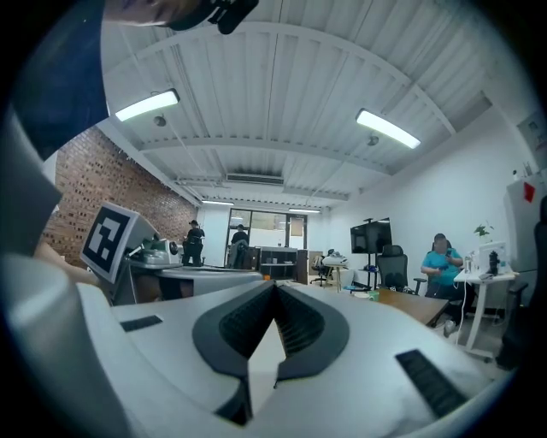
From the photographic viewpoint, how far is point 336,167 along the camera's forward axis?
2.76 meters

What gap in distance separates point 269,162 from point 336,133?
4.981 feet

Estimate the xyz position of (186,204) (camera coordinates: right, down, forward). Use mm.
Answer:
(-3295, -441, 4387)

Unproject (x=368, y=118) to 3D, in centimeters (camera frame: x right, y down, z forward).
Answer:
(114.7, -117.7, 111.6)

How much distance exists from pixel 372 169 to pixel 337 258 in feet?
7.98

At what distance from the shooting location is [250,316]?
7.2 cm

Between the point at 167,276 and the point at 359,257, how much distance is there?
4.15 meters

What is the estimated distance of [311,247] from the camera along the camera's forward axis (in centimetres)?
439.0

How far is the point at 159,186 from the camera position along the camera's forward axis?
3063 mm

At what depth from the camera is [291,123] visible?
181.5 cm

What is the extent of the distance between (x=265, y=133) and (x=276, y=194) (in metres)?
2.34

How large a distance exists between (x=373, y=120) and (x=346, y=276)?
3578mm

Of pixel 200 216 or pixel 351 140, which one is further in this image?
pixel 200 216

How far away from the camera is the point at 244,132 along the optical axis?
2022 millimetres

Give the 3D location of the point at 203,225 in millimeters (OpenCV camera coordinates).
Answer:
(-2619, 339, 4535)

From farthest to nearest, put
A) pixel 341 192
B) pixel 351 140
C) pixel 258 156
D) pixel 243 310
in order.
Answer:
pixel 341 192 → pixel 258 156 → pixel 351 140 → pixel 243 310

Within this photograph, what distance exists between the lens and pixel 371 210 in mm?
3025

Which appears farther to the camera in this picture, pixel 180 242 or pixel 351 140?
pixel 180 242

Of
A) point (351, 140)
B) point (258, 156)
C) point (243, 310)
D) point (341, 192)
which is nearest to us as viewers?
point (243, 310)

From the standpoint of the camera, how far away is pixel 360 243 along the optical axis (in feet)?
10.35

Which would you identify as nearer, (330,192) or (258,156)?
(258,156)

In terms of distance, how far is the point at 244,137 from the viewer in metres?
2.15

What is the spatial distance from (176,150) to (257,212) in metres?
3.08
